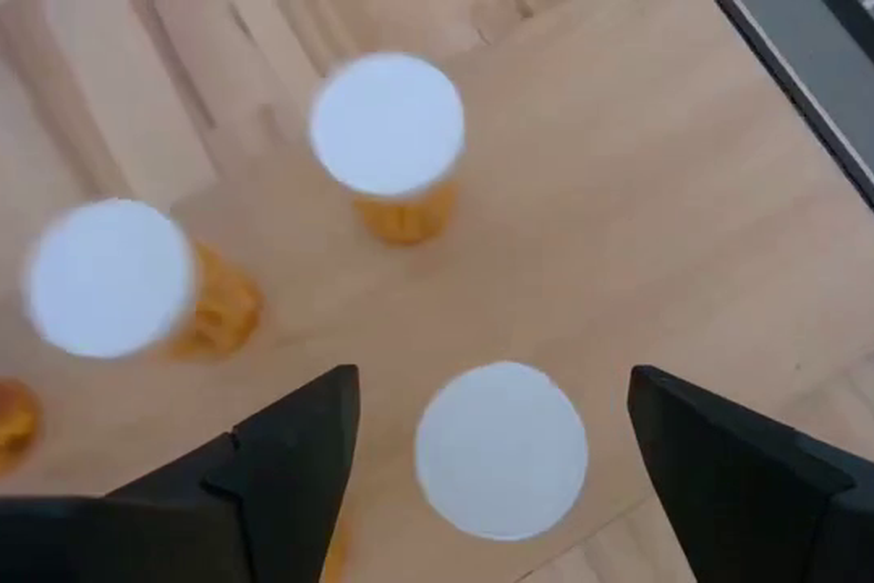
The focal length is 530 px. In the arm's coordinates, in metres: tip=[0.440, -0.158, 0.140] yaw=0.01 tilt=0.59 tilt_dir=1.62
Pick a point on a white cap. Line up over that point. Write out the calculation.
White cap: pixel (499, 436)
Going straight down, the gripper lands at: (493, 391)
Gap right in the picture ≈ 0.001 m
Gap up in the picture ≈ -0.012 m
Picture right, in the arm's axes = (cos(yaw), sin(yaw)) = (cos(0.01), sin(0.01)) = (1.000, 0.010)
Picture up, in the arm's axes = (-sin(yaw), cos(yaw)) = (-0.010, 1.000)
Move = gap right × picture right + gap up × picture up = 0.001 × (1.000, 0.010) + (-0.012) × (-0.010, 1.000) = (0.001, -0.012) m
Target = tip + move = (0.440, -0.158) + (0.001, -0.012) = (0.441, -0.170) m
Length of the move = √(0.001² + (-0.012)²) = 0.012 m
Lined up before moving (within 0.02 m)? 0.012 < 0.02, so yes
